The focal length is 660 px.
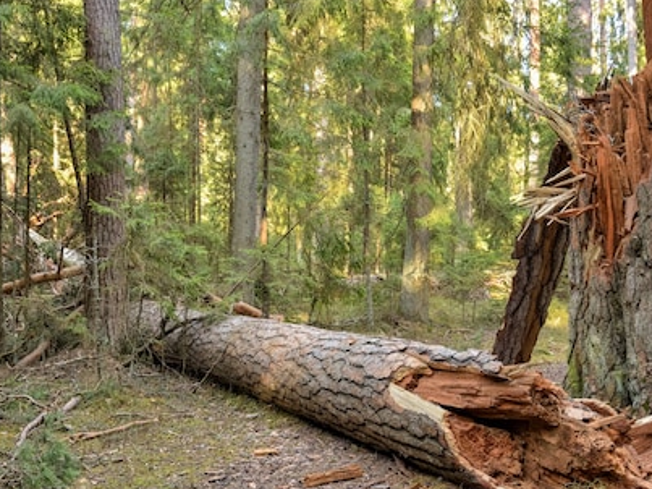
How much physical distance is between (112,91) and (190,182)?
6.91 meters

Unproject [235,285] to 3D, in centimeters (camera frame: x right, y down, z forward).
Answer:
(-114, 52, 820)

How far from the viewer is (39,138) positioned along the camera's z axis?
291 inches

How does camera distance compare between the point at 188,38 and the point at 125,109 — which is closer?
the point at 125,109

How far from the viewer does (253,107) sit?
10788 mm

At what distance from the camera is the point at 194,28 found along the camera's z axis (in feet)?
40.8

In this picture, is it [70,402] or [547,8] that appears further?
[547,8]

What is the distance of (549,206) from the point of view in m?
6.25

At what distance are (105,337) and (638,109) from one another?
5800 millimetres

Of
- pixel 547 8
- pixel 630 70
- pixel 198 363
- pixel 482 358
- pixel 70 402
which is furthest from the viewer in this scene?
pixel 630 70

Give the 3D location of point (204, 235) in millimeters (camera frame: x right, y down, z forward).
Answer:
(-1625, -119, 8761)

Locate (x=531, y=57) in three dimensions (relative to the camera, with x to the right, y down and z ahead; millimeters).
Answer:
(4010, -3651, 12953)

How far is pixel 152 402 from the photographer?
6.60 metres

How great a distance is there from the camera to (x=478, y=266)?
12.3m

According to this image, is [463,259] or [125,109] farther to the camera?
[463,259]

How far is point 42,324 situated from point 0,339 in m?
0.87

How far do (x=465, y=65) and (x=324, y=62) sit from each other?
265 centimetres

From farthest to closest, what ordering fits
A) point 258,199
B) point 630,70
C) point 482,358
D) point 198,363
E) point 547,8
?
point 630,70 > point 547,8 > point 258,199 > point 198,363 > point 482,358

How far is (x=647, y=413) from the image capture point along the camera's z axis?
508 cm

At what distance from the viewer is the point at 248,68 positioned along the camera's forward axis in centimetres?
1070

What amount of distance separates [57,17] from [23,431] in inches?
184

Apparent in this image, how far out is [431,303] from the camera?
16196mm

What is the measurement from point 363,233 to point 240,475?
8043mm
